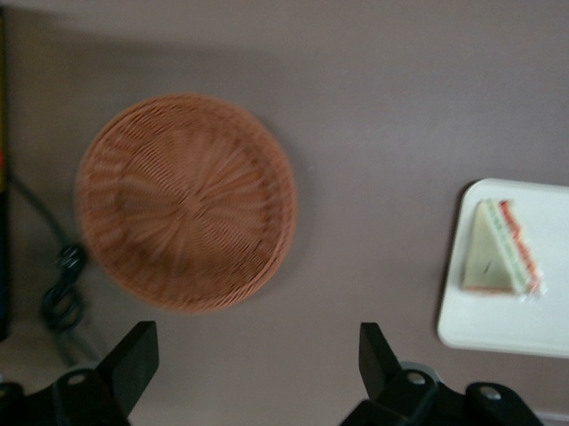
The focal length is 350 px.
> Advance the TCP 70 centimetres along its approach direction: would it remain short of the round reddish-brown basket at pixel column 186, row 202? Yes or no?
No
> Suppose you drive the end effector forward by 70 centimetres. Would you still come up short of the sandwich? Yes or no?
No
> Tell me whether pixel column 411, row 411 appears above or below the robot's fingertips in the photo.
Below
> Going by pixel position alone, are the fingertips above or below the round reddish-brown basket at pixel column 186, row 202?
Below
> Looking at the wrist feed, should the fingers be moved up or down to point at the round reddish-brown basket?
Up
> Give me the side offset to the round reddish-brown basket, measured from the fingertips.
13.1 centimetres to the left
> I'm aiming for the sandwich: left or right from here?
Right
